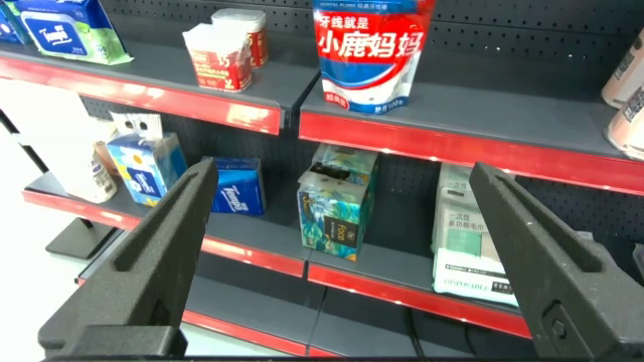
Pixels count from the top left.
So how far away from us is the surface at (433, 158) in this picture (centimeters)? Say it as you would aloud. forty-five centimetres
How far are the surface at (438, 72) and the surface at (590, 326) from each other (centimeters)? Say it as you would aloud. fifty-seven centimetres
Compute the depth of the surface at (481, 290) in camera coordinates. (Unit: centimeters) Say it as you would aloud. sixty-six centimetres
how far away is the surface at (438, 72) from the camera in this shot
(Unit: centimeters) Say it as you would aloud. fifty-seven centimetres
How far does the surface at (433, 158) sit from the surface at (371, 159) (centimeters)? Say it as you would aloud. twenty-six centimetres
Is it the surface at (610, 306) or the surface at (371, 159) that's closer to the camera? the surface at (610, 306)
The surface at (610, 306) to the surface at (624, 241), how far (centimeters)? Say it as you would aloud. ninety-eight centimetres
